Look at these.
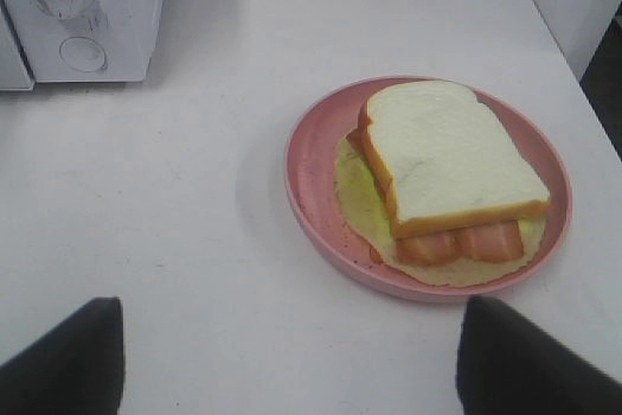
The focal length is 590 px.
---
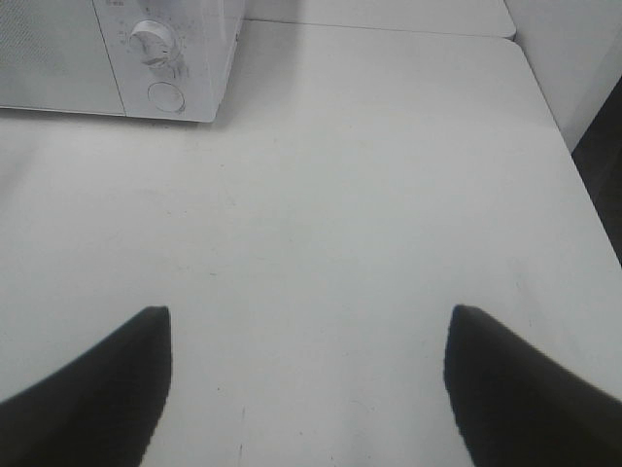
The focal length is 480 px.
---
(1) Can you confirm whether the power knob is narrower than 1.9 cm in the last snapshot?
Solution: no
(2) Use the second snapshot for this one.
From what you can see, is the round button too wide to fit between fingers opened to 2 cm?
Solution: yes
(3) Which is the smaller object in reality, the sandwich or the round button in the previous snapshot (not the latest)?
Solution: round button
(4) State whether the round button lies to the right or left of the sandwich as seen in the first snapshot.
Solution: left
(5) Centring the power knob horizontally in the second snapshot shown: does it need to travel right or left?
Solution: right
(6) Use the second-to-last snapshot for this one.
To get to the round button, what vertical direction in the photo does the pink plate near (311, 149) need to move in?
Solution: up
